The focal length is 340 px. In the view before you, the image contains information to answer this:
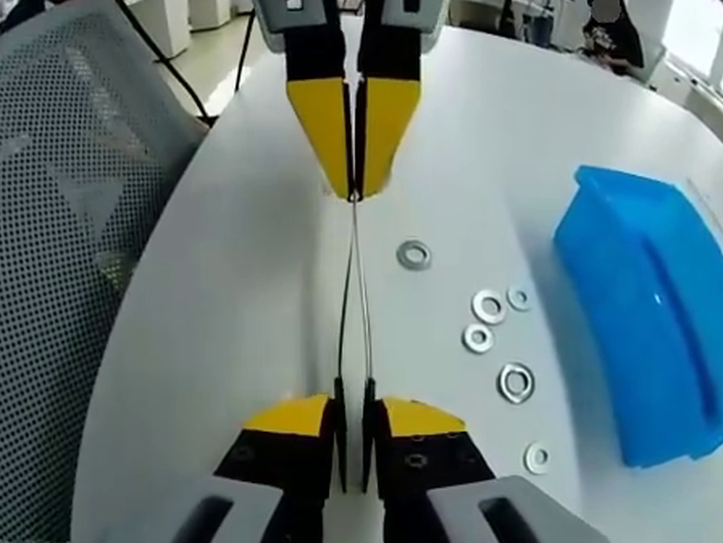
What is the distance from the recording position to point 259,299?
15.9 centimetres

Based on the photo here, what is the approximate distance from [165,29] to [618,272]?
3477 millimetres

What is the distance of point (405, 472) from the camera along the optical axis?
7.2 cm

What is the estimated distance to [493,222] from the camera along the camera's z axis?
0.20m

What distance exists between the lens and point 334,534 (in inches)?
3.91

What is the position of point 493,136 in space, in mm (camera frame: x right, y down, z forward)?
(117, -117, 268)

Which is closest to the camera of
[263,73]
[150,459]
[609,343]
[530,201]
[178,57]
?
[150,459]

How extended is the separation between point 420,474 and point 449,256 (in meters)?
0.13

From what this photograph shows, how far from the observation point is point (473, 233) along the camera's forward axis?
0.19m

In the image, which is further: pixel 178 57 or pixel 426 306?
pixel 178 57

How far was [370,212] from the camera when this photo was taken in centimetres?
19.9

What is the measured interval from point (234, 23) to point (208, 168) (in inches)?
170.75

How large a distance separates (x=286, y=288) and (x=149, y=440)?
3.88 inches

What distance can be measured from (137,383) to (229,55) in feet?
10.00

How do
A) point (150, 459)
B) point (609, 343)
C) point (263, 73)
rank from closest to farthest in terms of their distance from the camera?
point (150, 459)
point (609, 343)
point (263, 73)

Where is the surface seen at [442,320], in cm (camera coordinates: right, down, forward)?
(3.9, 2.4, 15.9)

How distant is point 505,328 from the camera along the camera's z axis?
0.16 metres

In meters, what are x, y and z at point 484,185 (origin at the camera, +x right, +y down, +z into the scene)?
(0.087, -0.060, 0.224)

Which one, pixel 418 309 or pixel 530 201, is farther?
pixel 530 201

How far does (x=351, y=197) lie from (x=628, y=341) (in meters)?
0.15

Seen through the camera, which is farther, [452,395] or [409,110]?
[452,395]

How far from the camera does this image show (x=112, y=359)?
0.13m

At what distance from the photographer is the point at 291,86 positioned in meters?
0.10
